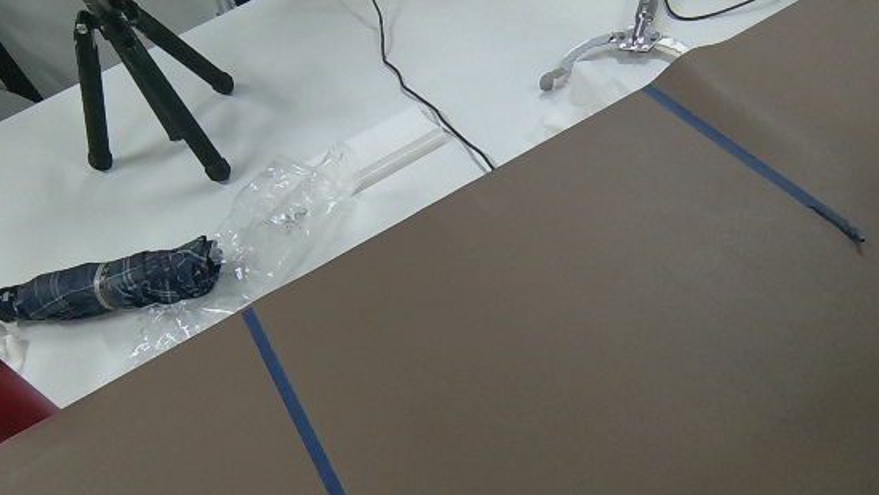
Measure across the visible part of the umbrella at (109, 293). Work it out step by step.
Real size: about 4.7 cm
Edge pixels: (102, 263), (113, 310)
Size in the image = sqrt((113 - 102)^2 + (310 - 263)^2) = 48 px
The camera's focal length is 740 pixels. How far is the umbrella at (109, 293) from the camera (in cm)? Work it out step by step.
Depth = focal length * real size / size in the image = 740 * 4.7 / 48 = 72.5 cm
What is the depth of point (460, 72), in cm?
92.4
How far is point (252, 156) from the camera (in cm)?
87.6
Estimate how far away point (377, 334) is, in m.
0.56
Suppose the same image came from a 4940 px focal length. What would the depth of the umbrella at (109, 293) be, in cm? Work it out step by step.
Depth = focal length * real size / size in the image = 4940 * 4.7 / 48 = 483.7 cm
